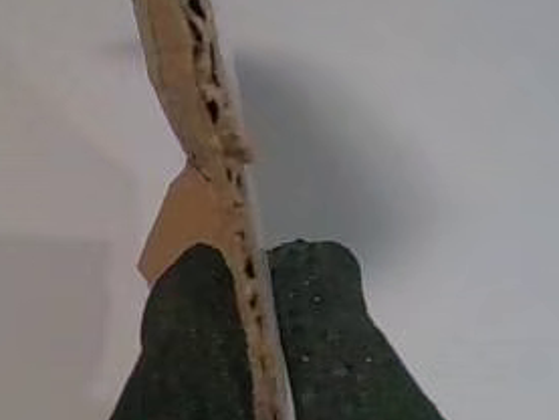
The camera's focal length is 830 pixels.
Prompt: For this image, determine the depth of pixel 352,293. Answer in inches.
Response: Roughly 3.0 in.

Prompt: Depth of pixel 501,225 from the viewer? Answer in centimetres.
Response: I'd estimate 21.8 cm.

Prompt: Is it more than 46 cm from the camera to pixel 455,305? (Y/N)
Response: N

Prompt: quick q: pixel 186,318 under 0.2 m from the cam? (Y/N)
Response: Y

